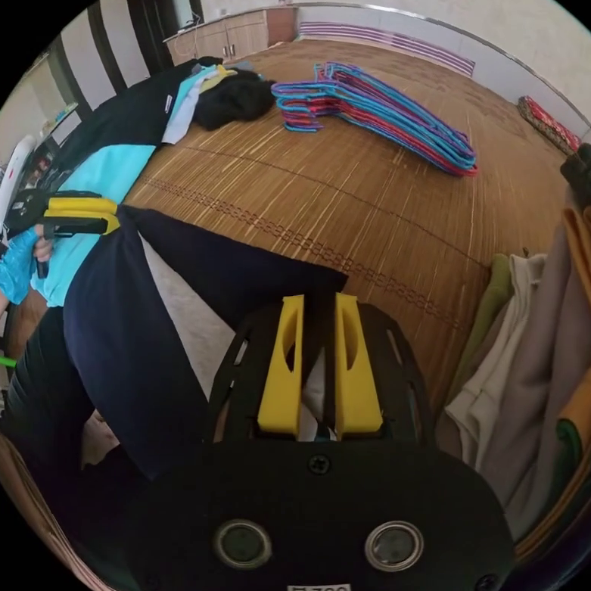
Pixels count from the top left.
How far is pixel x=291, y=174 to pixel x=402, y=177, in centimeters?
roughly 17.7 centimeters
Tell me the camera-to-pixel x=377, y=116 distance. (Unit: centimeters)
roughly 28.6 centimeters
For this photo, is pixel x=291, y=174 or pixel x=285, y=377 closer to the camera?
pixel x=285, y=377
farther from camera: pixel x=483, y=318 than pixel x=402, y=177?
no
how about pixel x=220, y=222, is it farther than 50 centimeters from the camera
no
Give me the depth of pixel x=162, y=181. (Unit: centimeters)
roughly 32.3 centimeters
